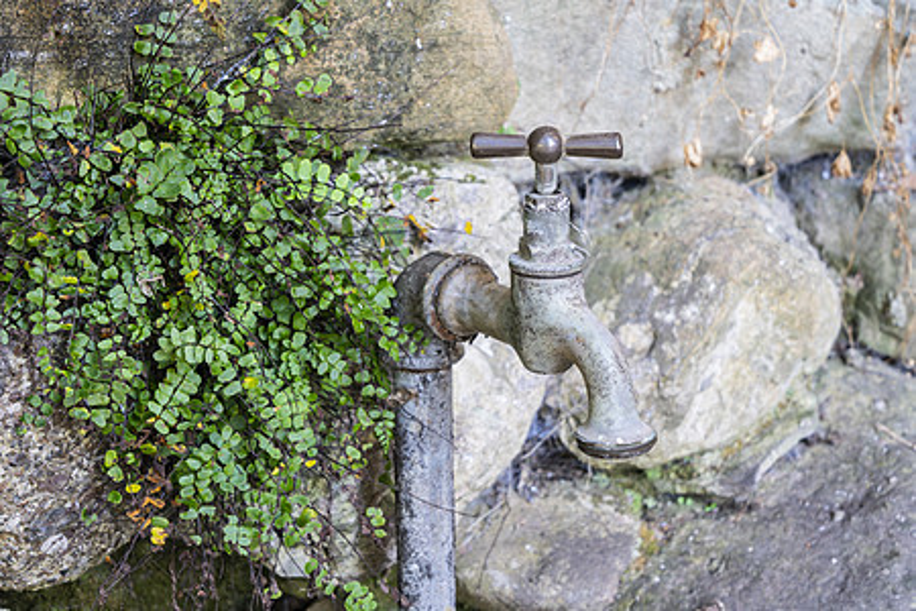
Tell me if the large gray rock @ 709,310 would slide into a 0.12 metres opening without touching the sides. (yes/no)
no
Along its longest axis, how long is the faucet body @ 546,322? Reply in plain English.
I'd put the faucet body @ 546,322 at 0.129 metres.
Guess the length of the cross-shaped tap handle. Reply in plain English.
Roughly 0.072 metres at its longest.
